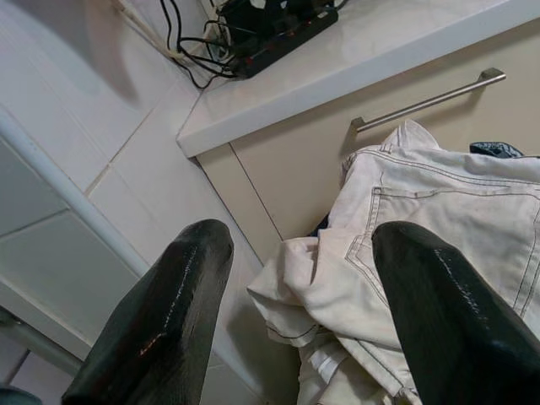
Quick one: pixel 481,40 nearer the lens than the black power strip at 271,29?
yes

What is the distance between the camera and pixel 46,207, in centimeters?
It's roughly 28.1 cm from the lens.

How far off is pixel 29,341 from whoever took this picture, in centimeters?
It's about 38.1 cm away.

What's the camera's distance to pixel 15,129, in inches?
Its depth is about 9.6 in.

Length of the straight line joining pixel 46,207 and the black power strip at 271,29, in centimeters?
approx 54.1 cm

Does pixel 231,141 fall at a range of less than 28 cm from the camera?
no

